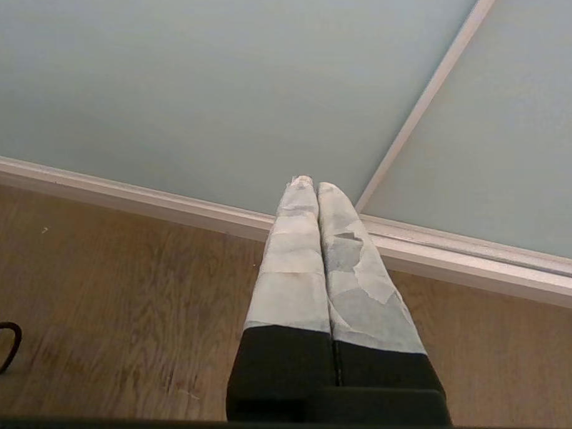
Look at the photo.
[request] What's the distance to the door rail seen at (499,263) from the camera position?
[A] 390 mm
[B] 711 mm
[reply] B
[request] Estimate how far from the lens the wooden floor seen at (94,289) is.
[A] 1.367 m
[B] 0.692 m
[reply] B
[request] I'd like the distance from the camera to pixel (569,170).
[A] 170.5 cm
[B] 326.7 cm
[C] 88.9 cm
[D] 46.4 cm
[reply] D
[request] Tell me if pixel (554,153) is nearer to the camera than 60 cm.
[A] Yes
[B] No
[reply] A
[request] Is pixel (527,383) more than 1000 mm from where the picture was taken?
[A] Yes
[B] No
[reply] B
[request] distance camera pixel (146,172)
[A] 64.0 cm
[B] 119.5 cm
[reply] A
